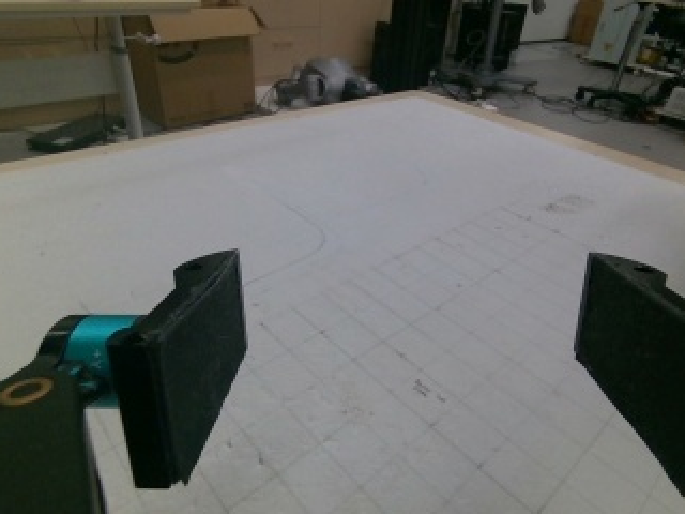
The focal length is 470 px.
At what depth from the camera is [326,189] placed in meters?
0.37

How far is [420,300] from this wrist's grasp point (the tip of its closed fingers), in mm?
146

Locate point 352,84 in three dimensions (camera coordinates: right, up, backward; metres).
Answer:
(0.055, 0.914, -2.462)

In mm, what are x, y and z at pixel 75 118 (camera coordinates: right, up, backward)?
(-1255, 653, -2250)

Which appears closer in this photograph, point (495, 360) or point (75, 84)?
point (495, 360)

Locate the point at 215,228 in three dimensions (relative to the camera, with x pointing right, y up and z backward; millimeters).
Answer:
(-83, 19, -309)

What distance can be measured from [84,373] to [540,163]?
0.45m

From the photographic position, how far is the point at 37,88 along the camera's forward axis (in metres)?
1.63

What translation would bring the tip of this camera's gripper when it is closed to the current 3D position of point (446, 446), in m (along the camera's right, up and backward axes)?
(0.025, -0.067, -0.067)

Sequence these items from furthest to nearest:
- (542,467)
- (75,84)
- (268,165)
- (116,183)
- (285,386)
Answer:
(75,84)
(268,165)
(116,183)
(285,386)
(542,467)

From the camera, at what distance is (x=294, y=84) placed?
8.333 ft

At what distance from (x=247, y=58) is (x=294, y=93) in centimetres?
29.9

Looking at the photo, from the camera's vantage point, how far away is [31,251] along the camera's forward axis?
0.911 ft

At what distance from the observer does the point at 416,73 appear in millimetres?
1421

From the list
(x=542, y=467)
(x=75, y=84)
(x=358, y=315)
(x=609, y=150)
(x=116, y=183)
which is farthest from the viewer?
(x=75, y=84)

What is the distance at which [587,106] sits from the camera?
316.1 centimetres

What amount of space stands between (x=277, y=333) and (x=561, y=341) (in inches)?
5.68

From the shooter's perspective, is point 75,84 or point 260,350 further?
point 75,84

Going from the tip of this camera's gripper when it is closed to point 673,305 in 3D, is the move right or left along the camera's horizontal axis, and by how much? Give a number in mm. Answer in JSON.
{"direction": "right", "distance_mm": 38}

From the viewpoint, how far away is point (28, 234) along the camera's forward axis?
0.29 m

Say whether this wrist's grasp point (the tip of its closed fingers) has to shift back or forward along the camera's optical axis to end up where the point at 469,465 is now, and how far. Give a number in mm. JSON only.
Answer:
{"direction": "forward", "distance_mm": 60}

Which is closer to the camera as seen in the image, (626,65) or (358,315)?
(358,315)

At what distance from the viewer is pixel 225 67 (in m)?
2.36

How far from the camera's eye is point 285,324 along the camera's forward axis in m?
0.23

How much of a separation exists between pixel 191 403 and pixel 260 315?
0.541ft

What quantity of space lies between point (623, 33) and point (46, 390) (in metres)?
4.65

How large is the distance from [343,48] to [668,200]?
3.10 m
